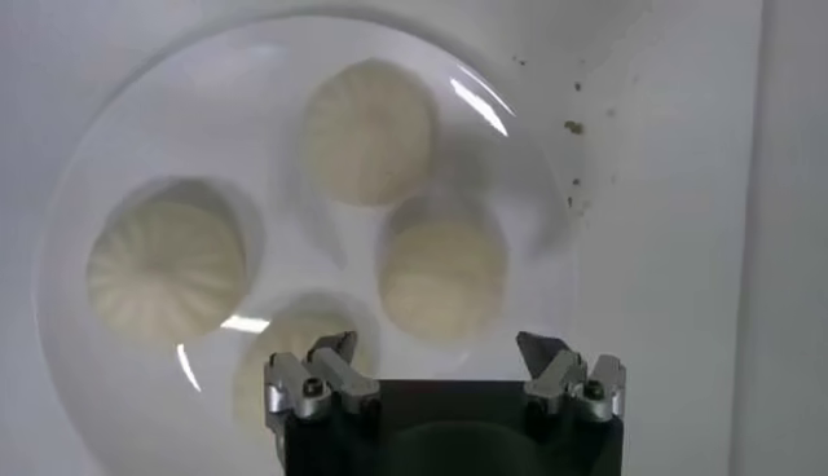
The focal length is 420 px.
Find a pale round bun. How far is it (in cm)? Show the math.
Position in the image: (369, 124)
Endpoints: (362, 205), (374, 59)
Span in pixels = √((374 − 362)² + (205 − 59)²) = 146 px
Actual span ≈ 8.9 cm
Depth = focal length × actual span / span in pixels = 420 × 8.9 / 146 = 25.6 cm
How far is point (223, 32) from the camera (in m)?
0.26
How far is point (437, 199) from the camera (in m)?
0.28
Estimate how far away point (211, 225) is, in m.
0.25
